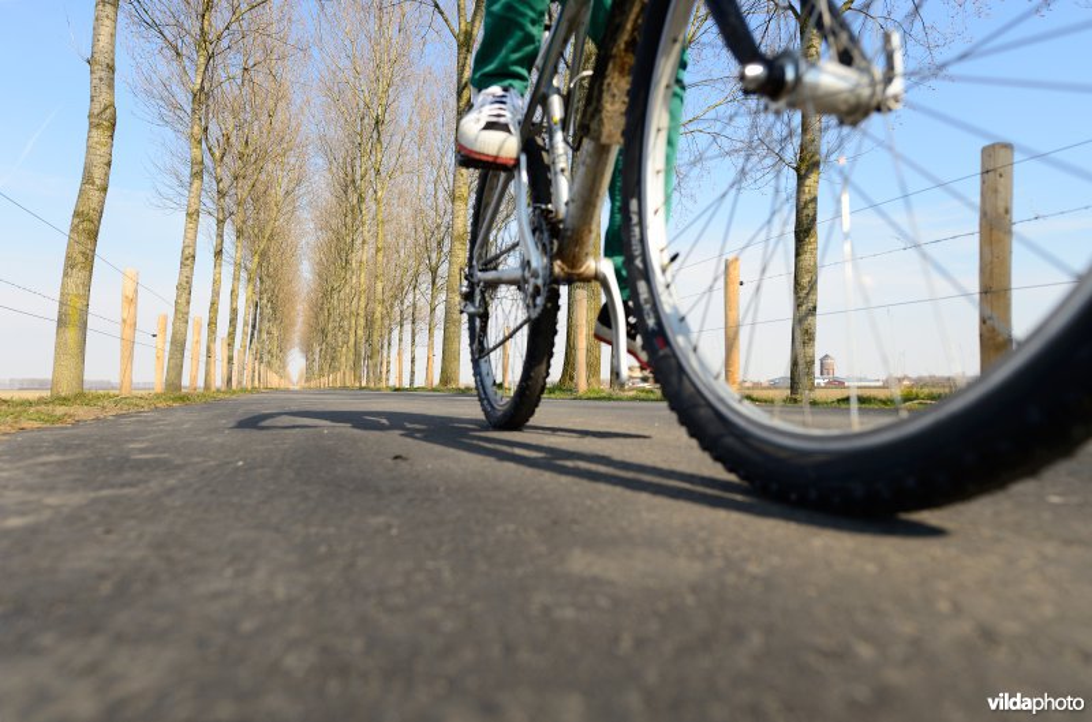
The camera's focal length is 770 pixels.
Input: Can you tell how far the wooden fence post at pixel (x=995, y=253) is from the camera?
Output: 465.7 cm
